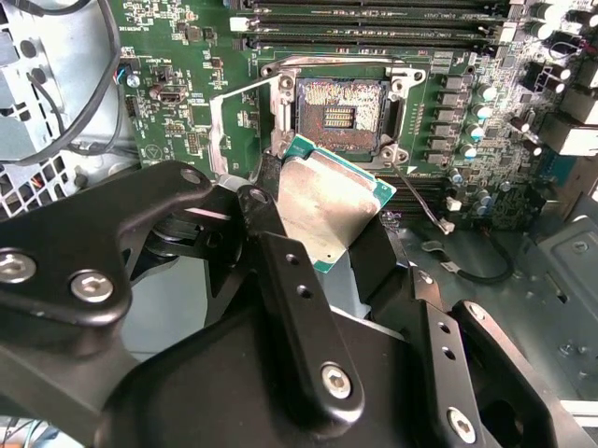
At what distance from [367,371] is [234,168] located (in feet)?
0.71

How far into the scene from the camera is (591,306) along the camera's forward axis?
203 mm

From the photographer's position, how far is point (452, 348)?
8.7 centimetres

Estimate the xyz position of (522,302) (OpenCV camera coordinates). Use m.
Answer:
(0.147, 0.053, 0.240)

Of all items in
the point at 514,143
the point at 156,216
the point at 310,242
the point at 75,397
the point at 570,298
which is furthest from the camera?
the point at 514,143

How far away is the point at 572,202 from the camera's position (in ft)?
0.82

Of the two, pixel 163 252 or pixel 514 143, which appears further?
pixel 514 143

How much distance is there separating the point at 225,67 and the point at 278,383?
21.2 cm

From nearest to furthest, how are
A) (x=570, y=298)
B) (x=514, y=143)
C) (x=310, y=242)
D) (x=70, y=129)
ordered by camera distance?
(x=310, y=242) → (x=70, y=129) → (x=570, y=298) → (x=514, y=143)

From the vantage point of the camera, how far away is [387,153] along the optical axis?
25.8cm

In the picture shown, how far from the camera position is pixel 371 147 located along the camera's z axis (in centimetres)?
25.7

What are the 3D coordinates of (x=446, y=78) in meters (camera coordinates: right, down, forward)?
(0.093, -0.090, 0.229)

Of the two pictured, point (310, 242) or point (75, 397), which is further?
point (310, 242)

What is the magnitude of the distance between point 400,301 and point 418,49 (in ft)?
0.57

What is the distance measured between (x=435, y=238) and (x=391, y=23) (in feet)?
0.53

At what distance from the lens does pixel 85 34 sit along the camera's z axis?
22.9cm

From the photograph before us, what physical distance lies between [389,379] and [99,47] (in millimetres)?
259

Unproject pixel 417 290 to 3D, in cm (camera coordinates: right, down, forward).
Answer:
(3.6, 2.1, 11.1)

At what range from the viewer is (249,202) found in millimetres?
109

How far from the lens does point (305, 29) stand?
21.4 cm

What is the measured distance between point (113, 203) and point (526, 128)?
25.3cm

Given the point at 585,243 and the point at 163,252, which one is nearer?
the point at 163,252

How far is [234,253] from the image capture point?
4.37 inches
